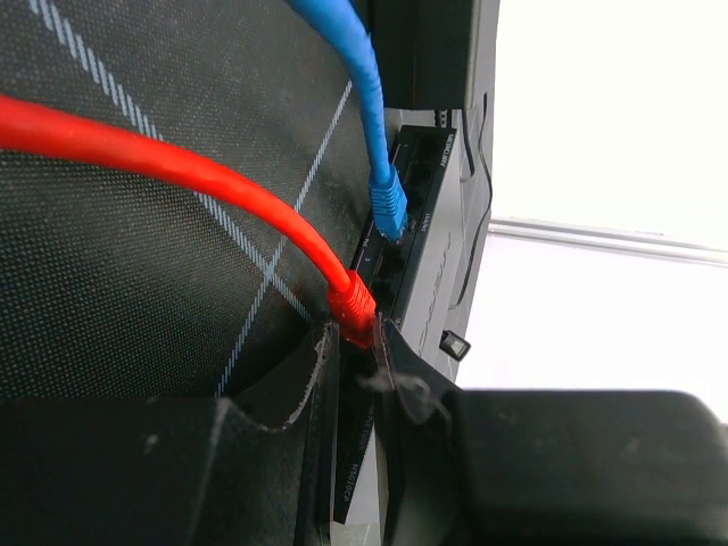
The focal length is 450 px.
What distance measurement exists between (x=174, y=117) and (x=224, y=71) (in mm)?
17

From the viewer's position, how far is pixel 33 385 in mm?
63

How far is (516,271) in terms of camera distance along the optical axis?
75.5 centimetres

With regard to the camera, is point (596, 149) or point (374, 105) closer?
point (374, 105)

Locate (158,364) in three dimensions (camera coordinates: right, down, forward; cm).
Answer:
(-4.0, 1.7, 8.5)

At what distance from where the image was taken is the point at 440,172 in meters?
0.185

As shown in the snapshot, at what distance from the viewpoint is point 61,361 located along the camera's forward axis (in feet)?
0.218

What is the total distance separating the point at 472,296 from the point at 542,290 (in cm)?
13.1

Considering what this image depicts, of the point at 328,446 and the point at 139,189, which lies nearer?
the point at 139,189

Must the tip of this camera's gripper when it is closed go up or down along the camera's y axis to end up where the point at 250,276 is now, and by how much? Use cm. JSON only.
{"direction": "up", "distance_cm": 1.8}

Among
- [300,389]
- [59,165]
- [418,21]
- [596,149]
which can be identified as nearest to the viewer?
[59,165]

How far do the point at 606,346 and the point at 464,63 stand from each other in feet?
2.101

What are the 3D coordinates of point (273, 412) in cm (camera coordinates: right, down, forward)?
(-1.5, 2.2, 7.3)

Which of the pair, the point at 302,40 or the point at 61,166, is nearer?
the point at 61,166

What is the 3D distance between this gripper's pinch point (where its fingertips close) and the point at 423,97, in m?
0.086

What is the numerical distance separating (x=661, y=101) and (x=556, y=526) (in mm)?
598

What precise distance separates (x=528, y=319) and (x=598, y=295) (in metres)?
0.116

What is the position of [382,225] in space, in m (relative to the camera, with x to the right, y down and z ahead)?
(0.007, -0.018, 0.166)

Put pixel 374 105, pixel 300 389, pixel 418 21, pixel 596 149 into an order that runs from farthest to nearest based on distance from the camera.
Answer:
pixel 596 149, pixel 418 21, pixel 374 105, pixel 300 389

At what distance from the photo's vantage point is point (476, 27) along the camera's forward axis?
143mm

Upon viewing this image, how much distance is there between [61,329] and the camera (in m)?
0.066

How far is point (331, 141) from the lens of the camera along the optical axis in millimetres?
140

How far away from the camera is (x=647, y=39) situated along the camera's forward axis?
1.431ft

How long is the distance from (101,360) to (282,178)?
63 mm

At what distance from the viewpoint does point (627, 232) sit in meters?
0.706

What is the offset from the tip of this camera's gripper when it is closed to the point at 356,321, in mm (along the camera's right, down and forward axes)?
(1, -4, -9)

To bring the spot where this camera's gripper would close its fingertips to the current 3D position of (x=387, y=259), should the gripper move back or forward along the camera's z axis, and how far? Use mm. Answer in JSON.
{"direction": "forward", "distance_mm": 22}
